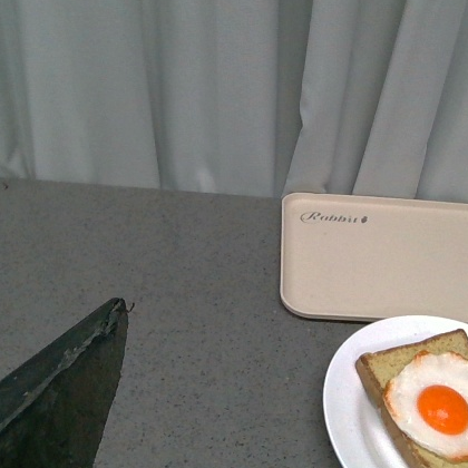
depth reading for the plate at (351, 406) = 14.7 inches
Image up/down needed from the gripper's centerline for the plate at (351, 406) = Down
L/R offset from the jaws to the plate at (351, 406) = Right: 2.4 inches
